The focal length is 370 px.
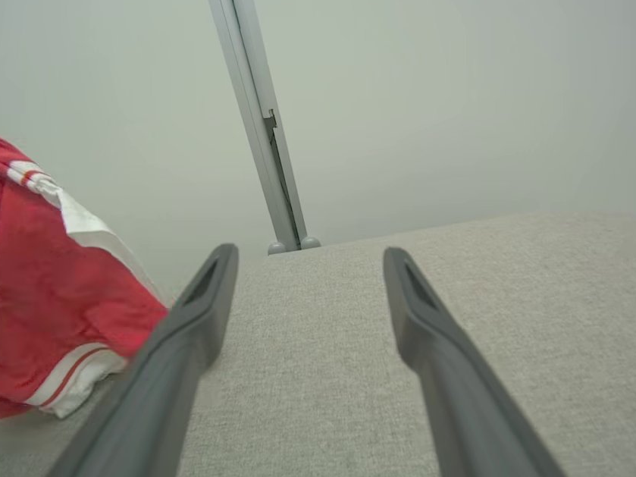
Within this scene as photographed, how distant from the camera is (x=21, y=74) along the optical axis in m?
0.61

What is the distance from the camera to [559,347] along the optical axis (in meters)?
0.23

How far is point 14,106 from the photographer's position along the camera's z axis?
63.5 centimetres

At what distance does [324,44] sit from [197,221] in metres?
0.40

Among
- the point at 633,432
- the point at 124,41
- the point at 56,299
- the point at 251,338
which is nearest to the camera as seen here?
the point at 633,432

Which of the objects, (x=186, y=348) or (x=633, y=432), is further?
(x=633, y=432)

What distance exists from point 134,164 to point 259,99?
265 millimetres

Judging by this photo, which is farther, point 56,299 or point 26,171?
point 56,299

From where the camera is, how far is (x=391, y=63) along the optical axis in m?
0.58

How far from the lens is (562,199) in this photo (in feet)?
2.21

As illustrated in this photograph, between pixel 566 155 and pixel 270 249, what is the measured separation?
567mm

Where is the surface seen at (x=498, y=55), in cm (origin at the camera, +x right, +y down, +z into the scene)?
(28.4, -28.8, 57.2)

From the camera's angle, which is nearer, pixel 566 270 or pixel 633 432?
pixel 633 432

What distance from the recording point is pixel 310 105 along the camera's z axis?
0.62 meters

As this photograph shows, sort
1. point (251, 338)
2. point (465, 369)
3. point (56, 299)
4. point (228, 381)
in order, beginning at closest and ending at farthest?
point (465, 369) < point (56, 299) < point (228, 381) < point (251, 338)

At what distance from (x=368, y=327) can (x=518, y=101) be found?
0.52 metres

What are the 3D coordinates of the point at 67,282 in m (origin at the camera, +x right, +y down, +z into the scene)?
(-0.159, 0.028, 0.229)

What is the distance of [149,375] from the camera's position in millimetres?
67

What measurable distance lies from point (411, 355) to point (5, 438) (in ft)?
1.04

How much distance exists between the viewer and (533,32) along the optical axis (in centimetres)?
55.5

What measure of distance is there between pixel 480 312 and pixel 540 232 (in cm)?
15.0

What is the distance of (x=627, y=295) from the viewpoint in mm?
264

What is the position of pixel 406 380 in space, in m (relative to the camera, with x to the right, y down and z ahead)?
(0.057, 0.091, 0.236)
